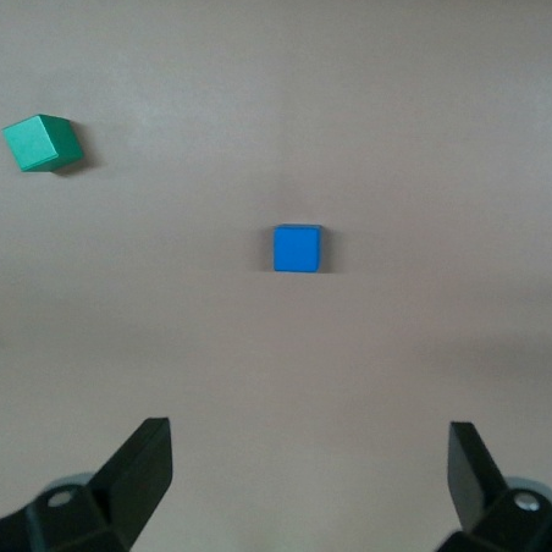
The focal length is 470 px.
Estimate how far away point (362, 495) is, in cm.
63.8
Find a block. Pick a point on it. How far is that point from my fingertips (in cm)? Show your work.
Where the fingertips would meet: at (315, 433), depth: about 16.4 cm
Block: at (43, 143), depth: about 51.0 cm
Ahead = object depth - fingertip depth = 51.0 - 16.4 = 34.6 cm
Right of the fingertips: about -31.9 cm
Down from the fingertips: about -18.8 cm
Distance = sqrt(ahead^2 + right^2 + down^2) = sqrt(34.6^2 + (-31.9)^2 + (-18.8)^2) = 50.7 cm
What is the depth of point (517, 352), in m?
0.59
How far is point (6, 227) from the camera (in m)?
0.58
